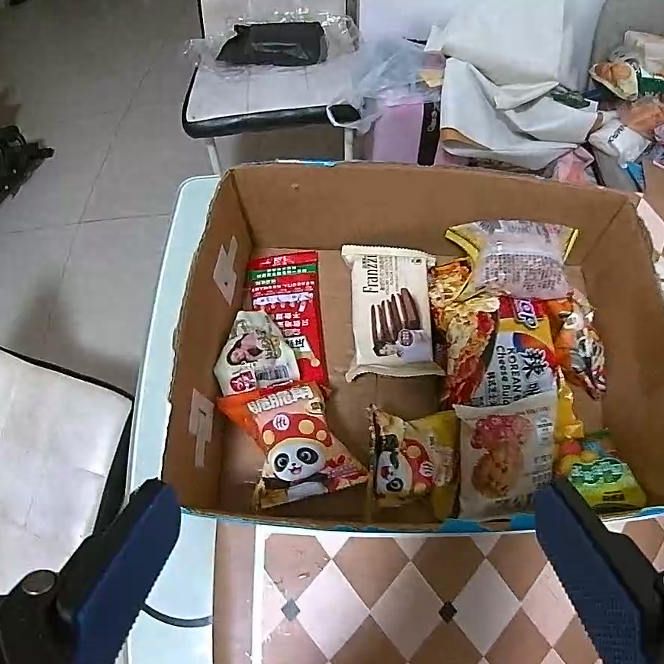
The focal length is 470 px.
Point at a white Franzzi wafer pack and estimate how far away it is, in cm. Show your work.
Position in the image: (391, 319)
Edge pixels: (352, 313), (429, 310)
Size in pixels = √((429 − 352)² + (313 − 310)²) = 77 px
Real size ≈ 6.0 cm
Distance = focal length × real size ÷ size in pixels = 470 × 6.0 ÷ 77 = 36.6 cm
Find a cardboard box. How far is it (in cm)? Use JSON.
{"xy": [273, 205], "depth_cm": 36.0}
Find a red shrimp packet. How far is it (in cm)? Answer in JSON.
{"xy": [282, 282], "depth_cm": 38.9}
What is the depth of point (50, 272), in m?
1.220
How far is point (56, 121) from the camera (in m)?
1.516
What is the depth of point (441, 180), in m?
0.328
